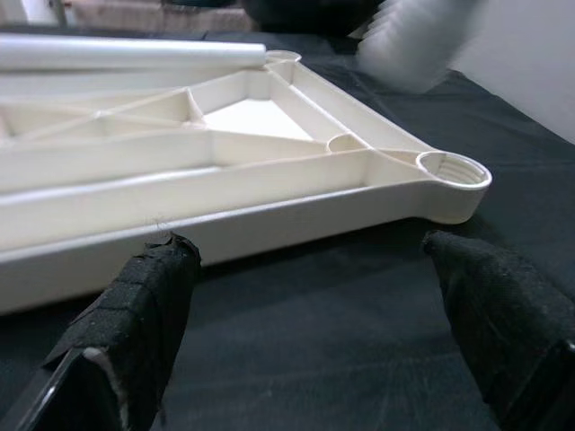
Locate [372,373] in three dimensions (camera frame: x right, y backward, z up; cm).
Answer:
(3.5, -15.0, -6.5)

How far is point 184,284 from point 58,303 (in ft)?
0.354

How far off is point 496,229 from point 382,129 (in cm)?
11.1

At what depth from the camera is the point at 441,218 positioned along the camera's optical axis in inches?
9.06

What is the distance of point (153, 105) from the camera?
0.296 meters

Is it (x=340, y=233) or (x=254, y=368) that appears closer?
(x=254, y=368)

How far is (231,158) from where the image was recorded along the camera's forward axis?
0.261 m

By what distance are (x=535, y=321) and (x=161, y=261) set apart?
2.87 inches

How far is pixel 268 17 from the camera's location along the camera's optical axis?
2.661ft

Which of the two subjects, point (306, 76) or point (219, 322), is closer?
point (219, 322)

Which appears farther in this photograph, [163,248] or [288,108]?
[288,108]

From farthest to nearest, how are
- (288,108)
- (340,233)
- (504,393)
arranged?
(288,108), (340,233), (504,393)

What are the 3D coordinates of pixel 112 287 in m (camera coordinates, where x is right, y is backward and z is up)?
(-0.033, -0.069, -0.014)

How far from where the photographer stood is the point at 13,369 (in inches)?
5.40

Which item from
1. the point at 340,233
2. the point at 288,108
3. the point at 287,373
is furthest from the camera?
the point at 288,108

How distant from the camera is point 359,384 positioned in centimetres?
14.6

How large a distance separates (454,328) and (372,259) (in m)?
0.118

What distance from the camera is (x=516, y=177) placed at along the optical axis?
0.301 m

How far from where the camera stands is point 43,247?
143 millimetres

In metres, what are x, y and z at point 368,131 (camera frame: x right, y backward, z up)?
(0.065, -0.297, 0.068)

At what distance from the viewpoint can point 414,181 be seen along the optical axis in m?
0.207

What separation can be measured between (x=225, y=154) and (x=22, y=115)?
0.148 metres

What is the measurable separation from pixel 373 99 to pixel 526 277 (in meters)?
0.385
